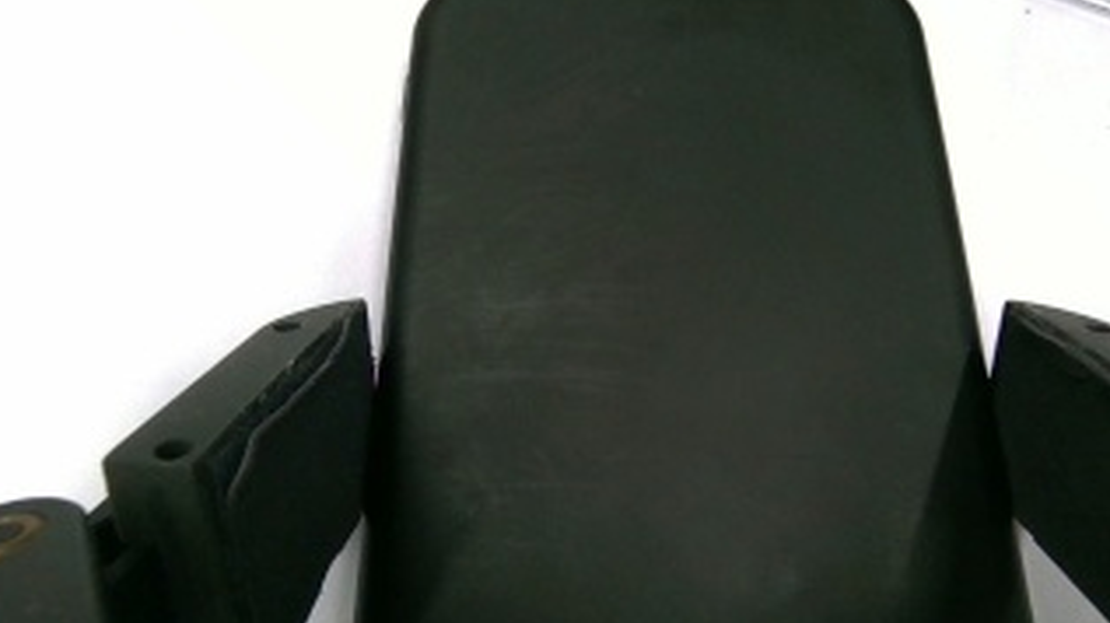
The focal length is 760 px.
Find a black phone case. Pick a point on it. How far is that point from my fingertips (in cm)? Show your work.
Where the fingertips would meet: at (698, 394), depth ~ 11.4 cm
Black phone case: at (691, 561), depth ~ 8.2 cm
Forward = object depth - fingertip depth = 8.2 - 11.4 = -3.2 cm
Right of the fingertips ~ -0.3 cm
Down from the fingertips ~ 1.6 cm
Distance = sqrt(forward**2 + right**2 + down**2) = sqrt((-3.2)**2 + (-0.3)**2 + 1.6**2) = 3.6 cm
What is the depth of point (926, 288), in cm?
9.2
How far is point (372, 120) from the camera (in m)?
0.119
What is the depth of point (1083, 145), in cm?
11.9
